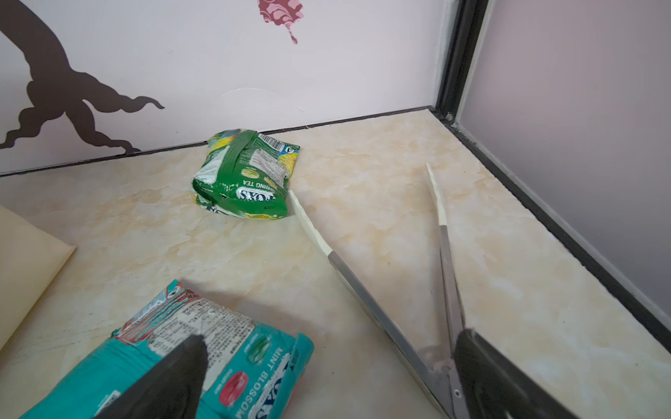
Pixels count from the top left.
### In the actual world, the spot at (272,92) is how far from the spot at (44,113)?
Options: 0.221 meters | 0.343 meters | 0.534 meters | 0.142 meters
0.343 meters

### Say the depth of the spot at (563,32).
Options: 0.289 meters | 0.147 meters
0.289 meters

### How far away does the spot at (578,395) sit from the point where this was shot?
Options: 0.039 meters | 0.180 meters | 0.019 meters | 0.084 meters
0.180 meters

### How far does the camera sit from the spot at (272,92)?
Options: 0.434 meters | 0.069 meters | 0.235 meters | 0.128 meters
0.434 meters

